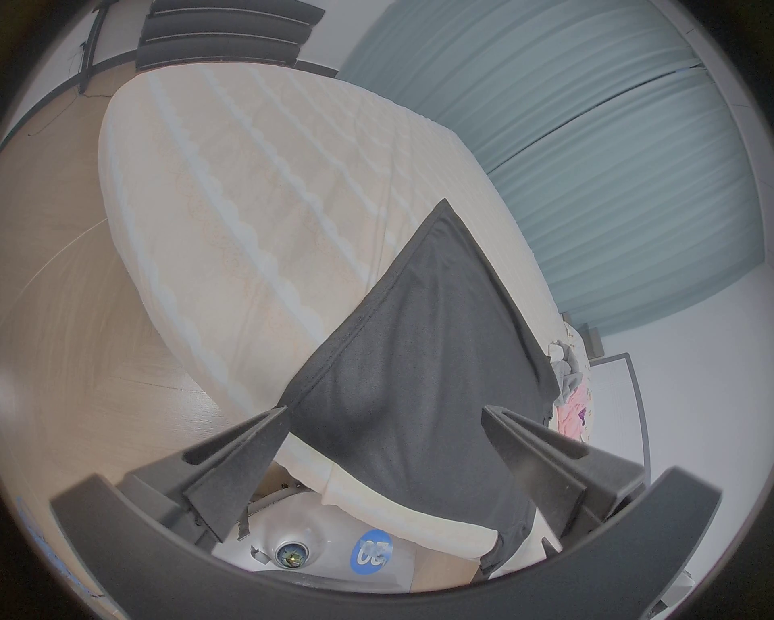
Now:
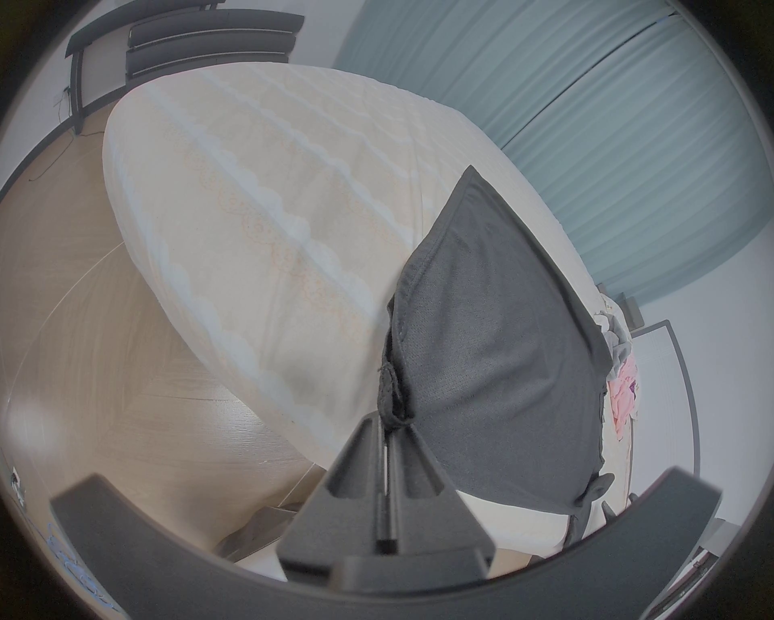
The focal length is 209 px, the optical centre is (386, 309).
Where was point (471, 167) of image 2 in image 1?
[444, 201]
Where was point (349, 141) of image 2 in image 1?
[328, 172]
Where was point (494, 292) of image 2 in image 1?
[438, 326]
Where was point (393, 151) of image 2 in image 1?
[369, 184]
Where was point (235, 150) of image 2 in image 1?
[221, 178]
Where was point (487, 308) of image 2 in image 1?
[428, 341]
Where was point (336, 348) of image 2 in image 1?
[289, 368]
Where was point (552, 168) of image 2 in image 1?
[534, 200]
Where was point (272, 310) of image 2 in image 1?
[242, 334]
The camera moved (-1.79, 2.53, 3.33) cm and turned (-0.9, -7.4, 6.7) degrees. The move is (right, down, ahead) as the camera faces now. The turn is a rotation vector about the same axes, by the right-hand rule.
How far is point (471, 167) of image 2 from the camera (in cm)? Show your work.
In image 1: (444, 201)
Lens distortion: too large to triangulate
Estimated depth ≈ 33.5 cm
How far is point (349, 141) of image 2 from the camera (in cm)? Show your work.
In image 1: (328, 172)
Lens distortion: too large to triangulate
Estimated depth ≈ 18.9 cm
